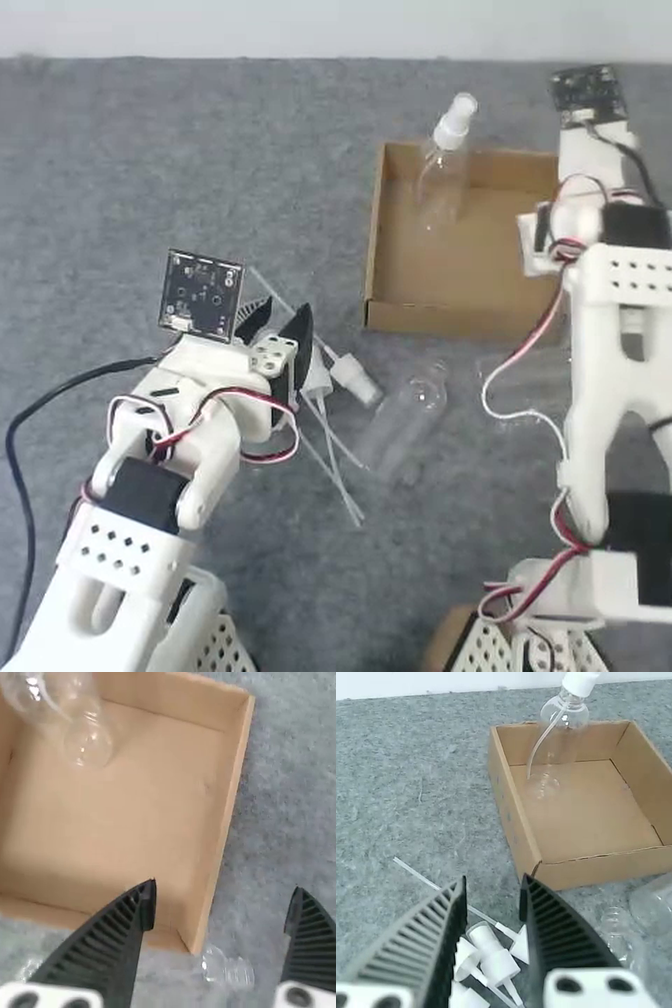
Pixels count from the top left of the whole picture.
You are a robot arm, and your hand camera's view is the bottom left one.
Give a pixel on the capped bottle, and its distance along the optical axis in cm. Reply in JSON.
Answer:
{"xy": [73, 721], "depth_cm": 23.6}

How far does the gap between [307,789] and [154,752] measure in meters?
0.121

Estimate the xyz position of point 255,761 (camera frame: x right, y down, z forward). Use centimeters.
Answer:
(6.7, -6.0, 23.6)

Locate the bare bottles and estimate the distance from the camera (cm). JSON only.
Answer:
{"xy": [229, 972], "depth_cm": 22.0}

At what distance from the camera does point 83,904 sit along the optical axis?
0.764ft

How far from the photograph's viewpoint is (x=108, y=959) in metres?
0.091

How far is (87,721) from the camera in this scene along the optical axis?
0.239 meters

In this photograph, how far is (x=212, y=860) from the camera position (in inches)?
7.55

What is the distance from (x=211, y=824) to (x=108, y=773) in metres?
0.088

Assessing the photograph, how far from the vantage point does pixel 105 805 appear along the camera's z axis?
24.1 cm

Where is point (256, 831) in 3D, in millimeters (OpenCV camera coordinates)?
(66, -6, 230)

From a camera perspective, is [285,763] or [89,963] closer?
[89,963]

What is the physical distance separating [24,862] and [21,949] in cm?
6.0

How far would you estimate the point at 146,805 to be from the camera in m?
0.241

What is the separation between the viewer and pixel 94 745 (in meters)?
0.242

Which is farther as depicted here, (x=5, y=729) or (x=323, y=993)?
(x=5, y=729)

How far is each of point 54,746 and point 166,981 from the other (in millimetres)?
190

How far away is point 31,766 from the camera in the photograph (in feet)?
0.796

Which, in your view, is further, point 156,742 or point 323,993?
point 156,742
